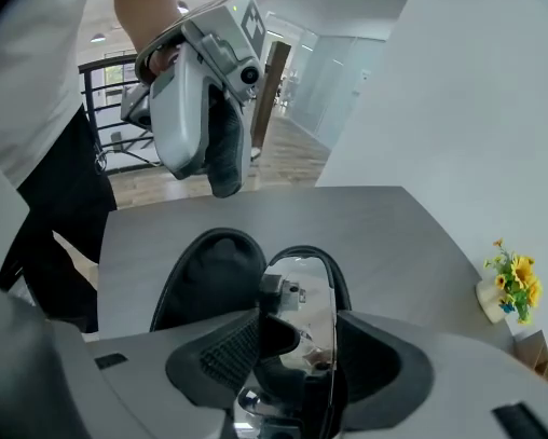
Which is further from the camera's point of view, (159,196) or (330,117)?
(330,117)

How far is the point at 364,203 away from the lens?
32.9 centimetres

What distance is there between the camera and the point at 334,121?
105.95 inches

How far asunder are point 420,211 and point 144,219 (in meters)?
0.665

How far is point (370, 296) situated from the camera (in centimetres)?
17.5

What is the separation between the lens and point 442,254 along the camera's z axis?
281 millimetres

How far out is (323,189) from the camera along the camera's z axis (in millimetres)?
322

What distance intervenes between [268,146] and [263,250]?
2.357 meters

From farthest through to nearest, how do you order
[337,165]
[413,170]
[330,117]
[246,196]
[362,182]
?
[330,117]
[337,165]
[362,182]
[413,170]
[246,196]

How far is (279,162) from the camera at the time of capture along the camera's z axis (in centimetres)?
201.7

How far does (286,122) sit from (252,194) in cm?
403.8

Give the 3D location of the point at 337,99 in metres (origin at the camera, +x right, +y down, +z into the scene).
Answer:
(1.100, -2.255, 2.534)

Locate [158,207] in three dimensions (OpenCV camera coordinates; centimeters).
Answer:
(-15.3, -1.7, 19.6)

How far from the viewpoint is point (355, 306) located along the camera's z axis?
16.2 centimetres

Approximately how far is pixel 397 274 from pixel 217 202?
298mm

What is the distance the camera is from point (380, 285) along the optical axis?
0.189 metres

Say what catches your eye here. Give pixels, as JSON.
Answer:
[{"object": "glasses", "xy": [314, 299]}]

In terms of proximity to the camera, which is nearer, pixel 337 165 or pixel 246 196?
pixel 246 196
